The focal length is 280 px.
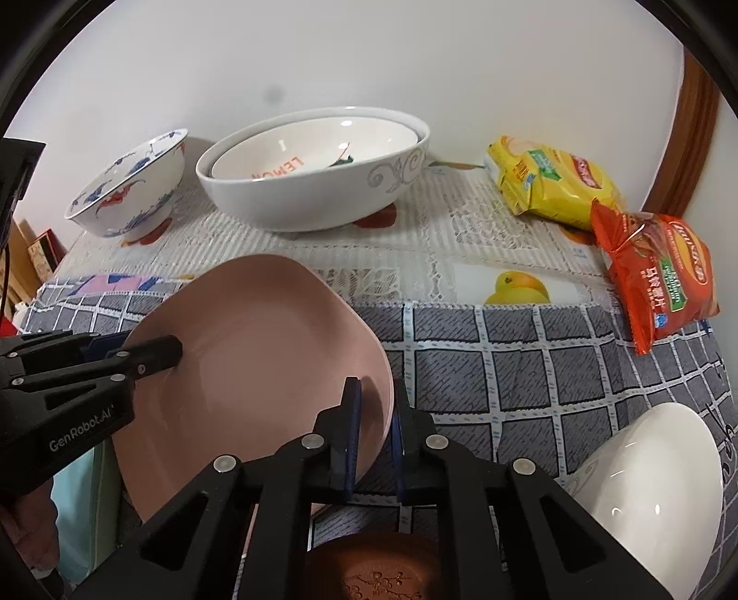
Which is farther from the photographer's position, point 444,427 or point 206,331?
point 206,331

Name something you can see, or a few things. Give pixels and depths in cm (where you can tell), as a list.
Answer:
- large white bowl [318, 189]: 15.0 cm
- smaller cream bowl [318, 148]: 26.5 cm
- blue-and-red patterned bowl [129, 185]
- pink squarish plate [258, 351]: 14.3 cm
- brown dish [374, 573]
- grey checked cloth [508, 369]: 13.7 cm

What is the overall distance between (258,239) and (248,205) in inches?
2.23

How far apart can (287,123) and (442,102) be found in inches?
6.92

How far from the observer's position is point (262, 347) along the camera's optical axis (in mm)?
144

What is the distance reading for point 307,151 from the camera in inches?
10.42

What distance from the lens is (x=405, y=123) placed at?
0.22 metres

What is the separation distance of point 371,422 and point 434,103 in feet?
1.07

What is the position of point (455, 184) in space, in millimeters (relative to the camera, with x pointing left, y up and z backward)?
(-85, 135, -265)

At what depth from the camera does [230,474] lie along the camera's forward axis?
0.192ft

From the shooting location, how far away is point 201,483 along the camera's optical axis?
0.05m

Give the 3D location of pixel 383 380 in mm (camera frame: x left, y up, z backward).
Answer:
(-4, -25, -108)

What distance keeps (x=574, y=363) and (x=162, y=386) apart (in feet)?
0.80

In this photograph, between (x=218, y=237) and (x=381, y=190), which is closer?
(x=381, y=190)

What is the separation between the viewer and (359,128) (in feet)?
0.83

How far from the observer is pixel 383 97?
0.824 feet

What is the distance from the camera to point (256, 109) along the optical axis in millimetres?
252

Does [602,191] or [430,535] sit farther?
[602,191]
